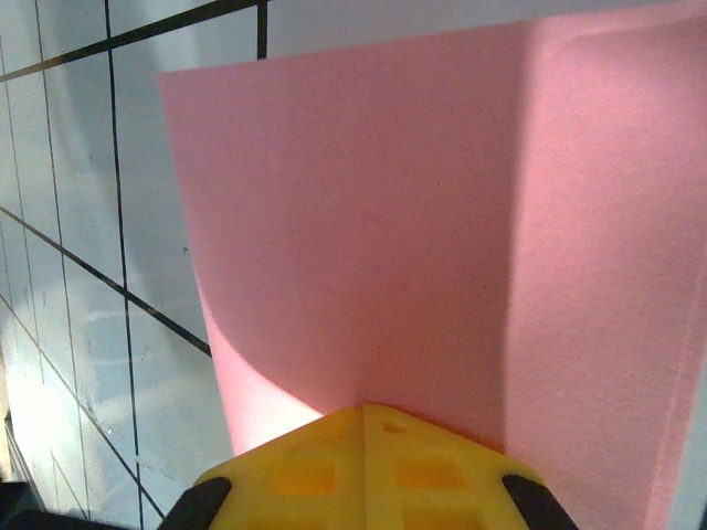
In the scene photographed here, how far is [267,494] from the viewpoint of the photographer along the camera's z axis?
60 mm

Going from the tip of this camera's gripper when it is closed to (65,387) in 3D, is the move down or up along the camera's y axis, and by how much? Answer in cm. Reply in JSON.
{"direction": "down", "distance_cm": 4.7}

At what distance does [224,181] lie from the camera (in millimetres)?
128

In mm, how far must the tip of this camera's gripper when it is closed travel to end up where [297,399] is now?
31

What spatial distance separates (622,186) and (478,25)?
32 millimetres

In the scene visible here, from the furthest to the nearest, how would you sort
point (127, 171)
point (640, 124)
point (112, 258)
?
1. point (112, 258)
2. point (127, 171)
3. point (640, 124)

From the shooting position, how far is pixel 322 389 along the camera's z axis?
0.111m

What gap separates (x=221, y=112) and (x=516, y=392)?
104mm

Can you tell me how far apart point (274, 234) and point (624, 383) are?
0.275 feet

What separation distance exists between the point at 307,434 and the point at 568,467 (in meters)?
0.043

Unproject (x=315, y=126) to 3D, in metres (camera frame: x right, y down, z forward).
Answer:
(-0.009, -0.033, 0.099)

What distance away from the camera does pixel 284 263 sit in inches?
4.47

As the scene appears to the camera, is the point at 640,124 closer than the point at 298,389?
Yes

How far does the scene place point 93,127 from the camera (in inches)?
7.46

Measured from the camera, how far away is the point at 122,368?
0.208 meters

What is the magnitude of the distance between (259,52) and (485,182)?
0.214ft

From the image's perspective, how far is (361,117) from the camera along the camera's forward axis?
3.56 inches

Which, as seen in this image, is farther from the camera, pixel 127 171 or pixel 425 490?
pixel 127 171

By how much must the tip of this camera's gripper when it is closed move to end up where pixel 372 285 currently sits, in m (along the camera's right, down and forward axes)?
(0.002, -0.031, 0.001)

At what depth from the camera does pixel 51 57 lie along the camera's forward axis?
0.718 ft

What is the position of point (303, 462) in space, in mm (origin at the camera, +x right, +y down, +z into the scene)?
(-8, 31, 70)

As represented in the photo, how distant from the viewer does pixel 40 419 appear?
389 millimetres

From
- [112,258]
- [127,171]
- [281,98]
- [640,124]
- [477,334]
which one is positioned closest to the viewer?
[640,124]

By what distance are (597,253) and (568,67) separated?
2.7cm

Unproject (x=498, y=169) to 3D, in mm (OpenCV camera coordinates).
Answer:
(24, -17, 72)

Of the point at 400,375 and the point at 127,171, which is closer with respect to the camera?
the point at 400,375

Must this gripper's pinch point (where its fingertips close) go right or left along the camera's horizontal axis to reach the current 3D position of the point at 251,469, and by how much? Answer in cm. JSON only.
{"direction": "left", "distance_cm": 1.8}
